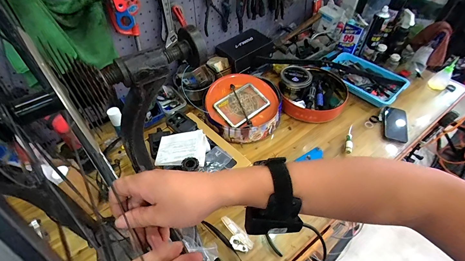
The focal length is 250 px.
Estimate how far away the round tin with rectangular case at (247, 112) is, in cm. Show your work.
Edge pixels: (204, 106), (281, 106)
Actual span ~ 28.3 cm
Span in pixels = 281 - 204 = 77 px
Depth = focal length * actual span / span in pixels = 250 * 28.3 / 77 = 91.9 cm
